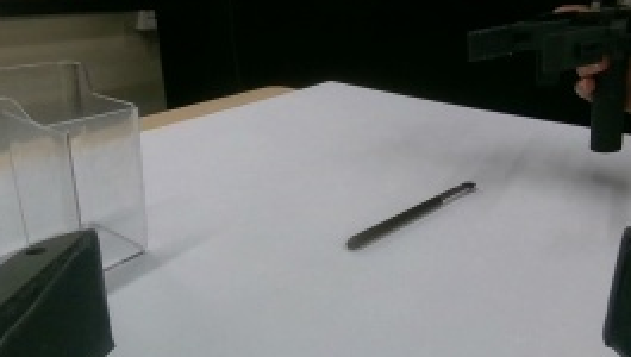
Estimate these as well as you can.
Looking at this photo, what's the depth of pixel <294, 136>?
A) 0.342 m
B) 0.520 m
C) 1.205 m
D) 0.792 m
B
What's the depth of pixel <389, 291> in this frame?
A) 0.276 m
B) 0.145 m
A
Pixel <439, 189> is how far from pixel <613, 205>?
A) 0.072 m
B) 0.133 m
B
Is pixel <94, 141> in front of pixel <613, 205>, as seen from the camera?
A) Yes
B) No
A
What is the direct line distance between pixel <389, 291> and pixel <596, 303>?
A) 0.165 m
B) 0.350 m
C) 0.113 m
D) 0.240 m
C
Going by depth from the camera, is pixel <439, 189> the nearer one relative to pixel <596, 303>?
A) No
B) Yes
A
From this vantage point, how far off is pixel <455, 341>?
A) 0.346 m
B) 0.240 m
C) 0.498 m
B
